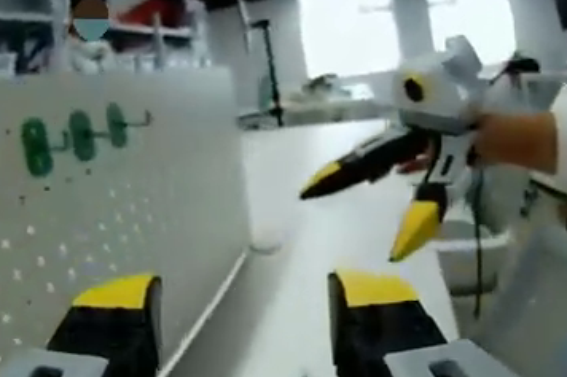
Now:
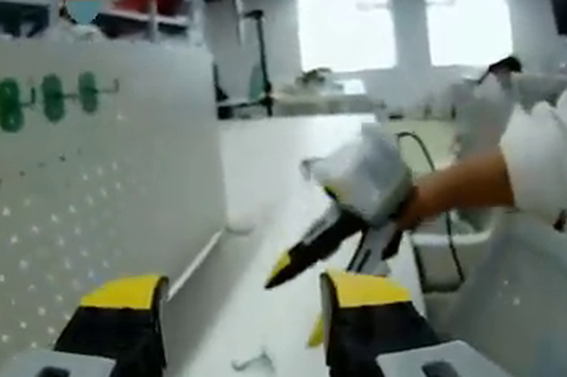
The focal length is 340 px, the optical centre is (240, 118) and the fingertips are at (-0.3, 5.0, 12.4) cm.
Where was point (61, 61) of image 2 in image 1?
[85, 94]
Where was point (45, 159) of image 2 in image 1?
[75, 199]
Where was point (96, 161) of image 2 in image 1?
[128, 197]
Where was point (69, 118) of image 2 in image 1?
[99, 156]
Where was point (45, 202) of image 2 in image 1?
[78, 241]
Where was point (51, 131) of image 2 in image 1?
[80, 169]
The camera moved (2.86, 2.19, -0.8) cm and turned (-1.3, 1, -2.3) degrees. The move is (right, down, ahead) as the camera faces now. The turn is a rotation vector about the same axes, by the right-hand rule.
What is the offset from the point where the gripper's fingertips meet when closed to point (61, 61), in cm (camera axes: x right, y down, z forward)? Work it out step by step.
In image 1: (85, 94)
Lens distortion: too large to triangulate
Estimated depth: about 29.7 cm
Right of the camera: about -17.6 cm
Down from the camera: about -5.6 cm
Offset = (right, down, depth) - fingertips = (-17.6, -5.6, 29.7) - (-0.3, 5.0, 12.4) = (-17.3, -10.6, 17.3) cm
Between the fingers? no
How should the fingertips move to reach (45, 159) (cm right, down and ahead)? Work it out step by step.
In image 1: (75, 199)
Lens distortion: too large to triangulate
Estimated depth: about 27.4 cm
Right of the camera: about -17.9 cm
Down from the camera: about 3.8 cm
Offset = (right, down, depth) - fingertips = (-17.9, 3.8, 27.4) - (-0.3, 5.0, 12.4) = (-17.6, -1.2, 15.0) cm
Between the fingers? no
